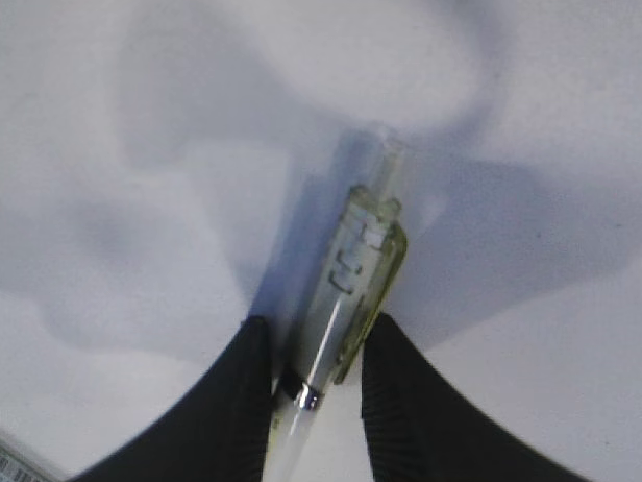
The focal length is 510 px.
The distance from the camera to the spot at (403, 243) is 10.8 centimeters.
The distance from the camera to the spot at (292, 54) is 9.1 centimeters.
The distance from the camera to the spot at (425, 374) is 9.0 centimeters.
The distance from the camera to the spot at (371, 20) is 8.8 centimeters.
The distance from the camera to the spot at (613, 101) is 9.5 centimeters.
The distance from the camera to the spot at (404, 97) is 9.4 centimeters.
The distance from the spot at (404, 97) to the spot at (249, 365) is 5.7 centimeters.
